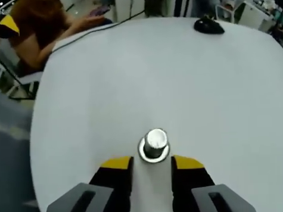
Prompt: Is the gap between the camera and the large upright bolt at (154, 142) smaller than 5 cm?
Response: No

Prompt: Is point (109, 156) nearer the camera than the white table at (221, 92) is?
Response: Yes

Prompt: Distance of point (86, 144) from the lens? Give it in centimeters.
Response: 15.8 cm

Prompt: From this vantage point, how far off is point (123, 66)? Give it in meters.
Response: 0.224 m

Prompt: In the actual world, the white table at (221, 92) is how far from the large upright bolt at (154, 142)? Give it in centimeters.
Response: 16.9 cm

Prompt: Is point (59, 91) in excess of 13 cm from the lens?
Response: Yes

